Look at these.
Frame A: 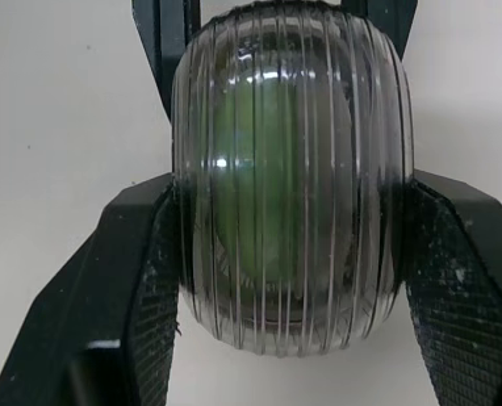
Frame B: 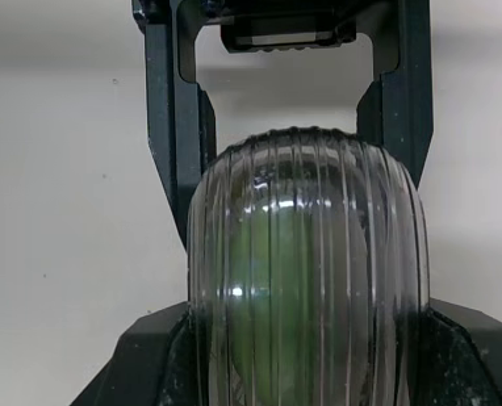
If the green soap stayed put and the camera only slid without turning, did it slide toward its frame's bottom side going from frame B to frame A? Yes.
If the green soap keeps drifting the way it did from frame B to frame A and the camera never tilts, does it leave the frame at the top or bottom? Top.
